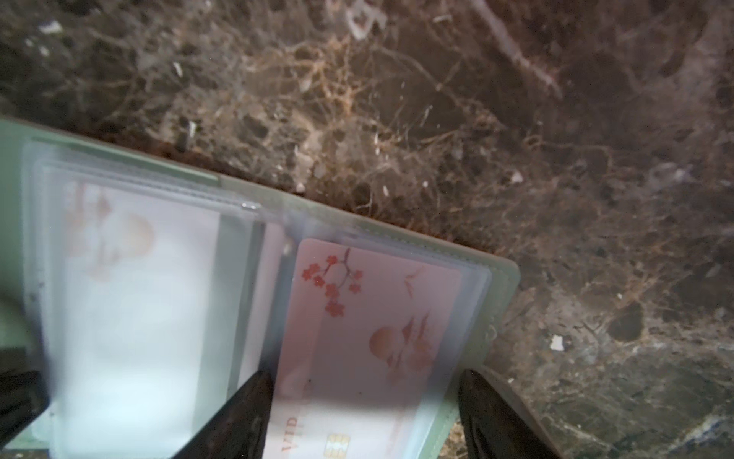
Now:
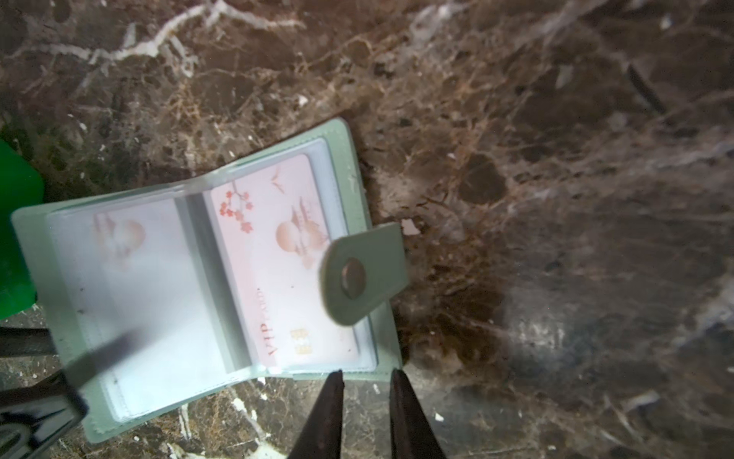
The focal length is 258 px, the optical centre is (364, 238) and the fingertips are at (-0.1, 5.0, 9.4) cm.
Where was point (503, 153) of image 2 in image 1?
[652, 308]
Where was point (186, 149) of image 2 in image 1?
[301, 145]
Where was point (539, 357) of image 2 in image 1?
[597, 452]
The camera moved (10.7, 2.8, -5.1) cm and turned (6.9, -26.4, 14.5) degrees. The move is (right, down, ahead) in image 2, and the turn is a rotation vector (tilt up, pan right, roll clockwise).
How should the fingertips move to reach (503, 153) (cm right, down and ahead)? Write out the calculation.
Match in image 1: (652, 308)
Lens distortion: small
Without the rotation = (652, 308) rotated by (-6.9, 26.4, -14.5) degrees = (1395, 252)
Parallax in x = 1395 - 503 = 892 px
Pixels from centre = 1395 - 364 = 1031 px
Depth = (focal length * move right - pixels from centre * move ahead) / parallax = (258 * 10.7 - 1031 * (-5.1)) / 892 = (2760.6 - (-5258.1)) / 892 = 8018.7 / 892 = 9.0 cm
Right of the camera ≈ 4.9 cm
Down from the camera ≈ -2.8 cm
Offset = (right, down, depth) - fingertips = (4.9, -2.8, 9.0) - (-0.1, 5.0, 9.4) = (5.0, -7.8, -0.4) cm
Would closing now pinch that exact spot? no
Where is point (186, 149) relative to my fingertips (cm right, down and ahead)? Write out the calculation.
Match in image 1: (301, 145)
Lens distortion: small
Without the rotation = (301, 145) rotated by (-6.9, 26.4, -14.5) degrees = (404, 183)
Parallax in x = 404 - 186 = 218 px
Pixels from centre = 404 - 364 = 40 px
Depth = (focal length * move right - pixels from centre * move ahead) / parallax = (258 * 10.7 - 40 * (-5.1)) / 218 = (2760.6 - (-204)) / 218 = 2964.6 / 218 = 13.6 cm
Right of the camera ≈ -9.4 cm
Down from the camera ≈ -4.4 cm
Offset = (right, down, depth) - fingertips = (-9.4, -4.4, 13.6) - (-0.1, 5.0, 9.4) = (-9.3, -9.4, 4.2) cm
Would closing now pinch that exact spot? no
